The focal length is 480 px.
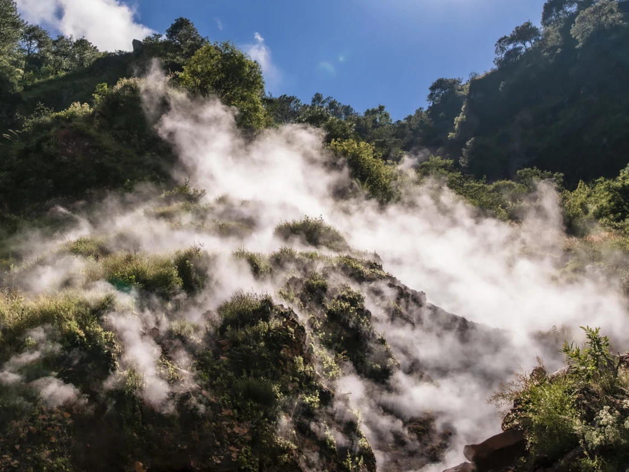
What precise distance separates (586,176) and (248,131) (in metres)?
50.7

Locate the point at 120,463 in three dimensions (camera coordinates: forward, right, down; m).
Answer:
(6.24, -2.50, 2.84)

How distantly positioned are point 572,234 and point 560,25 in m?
61.1

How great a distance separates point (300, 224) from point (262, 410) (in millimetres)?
7661

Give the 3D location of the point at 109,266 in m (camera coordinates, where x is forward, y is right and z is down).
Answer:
(9.36, -4.16, 0.60)

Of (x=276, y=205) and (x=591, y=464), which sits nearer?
(x=591, y=464)

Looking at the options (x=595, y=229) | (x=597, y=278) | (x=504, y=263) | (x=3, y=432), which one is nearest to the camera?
(x=3, y=432)

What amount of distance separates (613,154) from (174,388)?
65.7 metres

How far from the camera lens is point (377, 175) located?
93.6 feet

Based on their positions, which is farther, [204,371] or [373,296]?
[373,296]

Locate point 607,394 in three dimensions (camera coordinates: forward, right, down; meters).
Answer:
(7.93, 4.07, 2.17)

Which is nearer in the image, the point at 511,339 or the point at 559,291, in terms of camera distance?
the point at 511,339

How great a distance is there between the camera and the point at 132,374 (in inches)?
271

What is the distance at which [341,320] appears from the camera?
1098 centimetres

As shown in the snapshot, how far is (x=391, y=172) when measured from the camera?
30.9 meters

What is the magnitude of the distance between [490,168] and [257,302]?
71.8 metres

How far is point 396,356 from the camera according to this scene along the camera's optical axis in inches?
447

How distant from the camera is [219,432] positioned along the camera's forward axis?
7.24 m

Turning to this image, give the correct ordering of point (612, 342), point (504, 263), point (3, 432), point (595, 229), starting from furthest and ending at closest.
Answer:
point (595, 229) > point (504, 263) > point (612, 342) > point (3, 432)

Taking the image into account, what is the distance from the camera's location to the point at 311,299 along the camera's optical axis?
1095 cm

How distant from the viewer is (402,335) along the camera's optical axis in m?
12.1

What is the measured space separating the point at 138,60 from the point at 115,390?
138 ft

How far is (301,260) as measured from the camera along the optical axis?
11.9m
